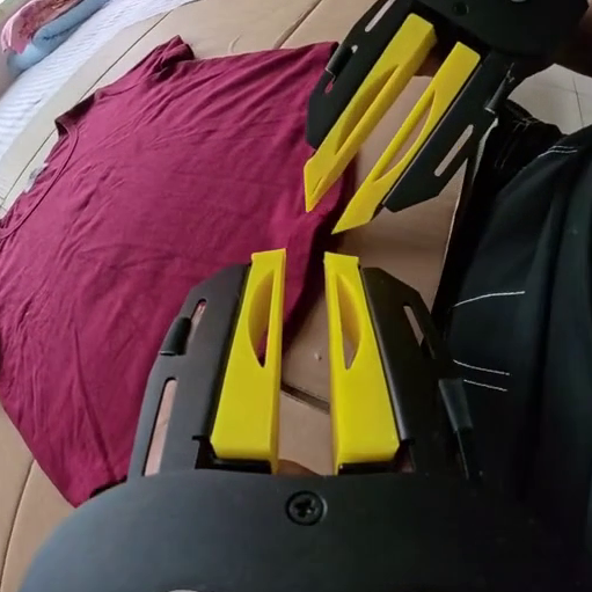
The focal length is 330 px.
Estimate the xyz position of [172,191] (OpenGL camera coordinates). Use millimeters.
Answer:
(-144, 118, -348)

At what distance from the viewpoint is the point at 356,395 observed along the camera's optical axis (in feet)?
0.253

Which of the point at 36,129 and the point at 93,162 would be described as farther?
the point at 36,129

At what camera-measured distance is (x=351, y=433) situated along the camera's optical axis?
70 millimetres

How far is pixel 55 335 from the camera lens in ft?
1.071

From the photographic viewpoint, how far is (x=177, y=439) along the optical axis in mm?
67

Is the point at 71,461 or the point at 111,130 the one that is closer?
the point at 71,461

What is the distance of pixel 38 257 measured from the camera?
0.396 meters

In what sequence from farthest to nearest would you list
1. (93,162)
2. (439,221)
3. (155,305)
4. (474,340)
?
(93,162) > (155,305) > (439,221) > (474,340)

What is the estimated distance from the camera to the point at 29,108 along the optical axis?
91.2 centimetres

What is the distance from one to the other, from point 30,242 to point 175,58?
16.22 inches

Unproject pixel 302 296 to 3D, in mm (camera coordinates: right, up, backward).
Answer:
(6, 0, -264)

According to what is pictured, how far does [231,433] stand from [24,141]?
106.3cm

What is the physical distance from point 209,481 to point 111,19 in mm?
1989

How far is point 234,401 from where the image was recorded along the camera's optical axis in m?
0.076

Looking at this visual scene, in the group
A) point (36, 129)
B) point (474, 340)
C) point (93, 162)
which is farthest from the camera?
point (36, 129)

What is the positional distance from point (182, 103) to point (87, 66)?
73.9cm

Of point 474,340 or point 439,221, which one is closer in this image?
point 474,340

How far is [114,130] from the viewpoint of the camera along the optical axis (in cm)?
46.0

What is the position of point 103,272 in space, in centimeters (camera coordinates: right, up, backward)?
(-21.8, 2.2, -33.4)

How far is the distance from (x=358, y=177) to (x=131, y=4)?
1824mm

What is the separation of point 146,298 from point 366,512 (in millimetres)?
301

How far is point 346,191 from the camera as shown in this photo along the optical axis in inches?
11.12
